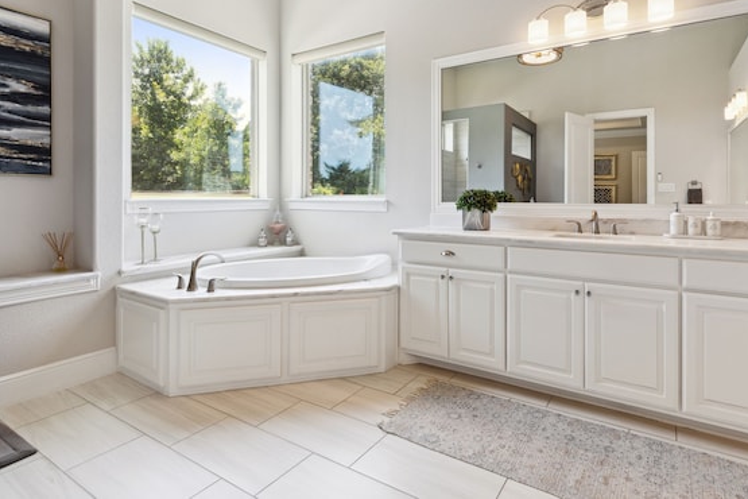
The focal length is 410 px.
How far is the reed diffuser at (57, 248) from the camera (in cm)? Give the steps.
Endpoints: (57, 231), (57, 271)
Actual size ~ 23.7 cm
Apparent size = 271 - 231 = 40 px
Depth = focal length * actual size / apparent size = 410 * 23.7 / 40 = 242.9 cm
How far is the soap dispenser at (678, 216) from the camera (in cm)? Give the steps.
Endpoints: (677, 202), (677, 236)
Actual size ~ 18.2 cm
Apparent size = 236 - 202 = 34 px
Depth = focal length * actual size / apparent size = 410 * 18.2 / 34 = 219.5 cm
